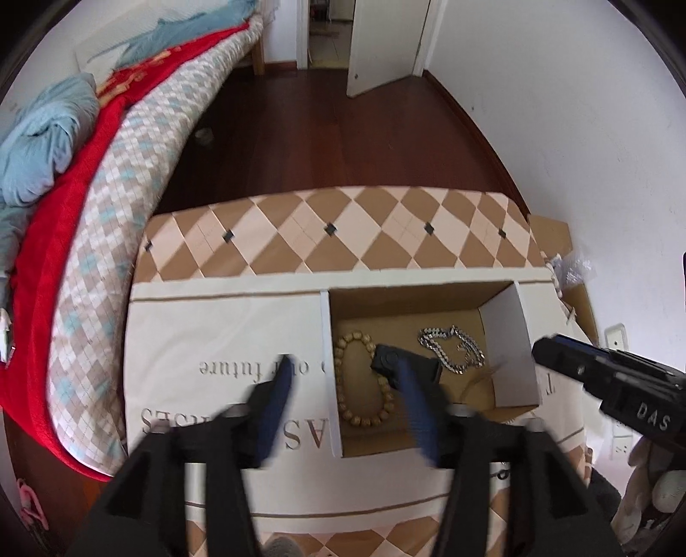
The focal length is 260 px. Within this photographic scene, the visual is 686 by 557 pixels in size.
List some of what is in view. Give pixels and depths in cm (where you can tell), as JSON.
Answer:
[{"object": "wooden bead bracelet", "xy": [360, 381]}, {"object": "silver chain bracelet", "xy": [454, 347]}, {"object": "white printed box", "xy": [222, 356], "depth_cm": 23.4}, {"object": "door", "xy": [377, 43]}]

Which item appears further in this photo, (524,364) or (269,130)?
(269,130)

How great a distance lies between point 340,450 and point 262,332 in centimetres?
14.0

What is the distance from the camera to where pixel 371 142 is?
41.05 inches

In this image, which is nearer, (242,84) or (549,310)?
(549,310)

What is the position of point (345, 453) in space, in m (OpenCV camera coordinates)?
(0.000, 0.111, 0.155)

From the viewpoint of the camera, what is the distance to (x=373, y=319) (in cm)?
25.9

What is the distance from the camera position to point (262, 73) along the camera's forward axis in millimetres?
1327

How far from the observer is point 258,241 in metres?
0.285

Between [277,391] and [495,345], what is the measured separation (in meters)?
0.238

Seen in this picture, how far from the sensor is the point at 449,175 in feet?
3.315

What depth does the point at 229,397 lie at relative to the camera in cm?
22.0

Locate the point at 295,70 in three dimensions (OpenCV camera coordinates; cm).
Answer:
(-35.9, -158.6, 137.2)

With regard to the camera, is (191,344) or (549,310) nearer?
(191,344)

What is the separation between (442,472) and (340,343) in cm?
17.2

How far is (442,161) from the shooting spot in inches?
41.08

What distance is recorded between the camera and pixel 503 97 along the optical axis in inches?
32.28

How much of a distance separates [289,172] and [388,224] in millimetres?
777
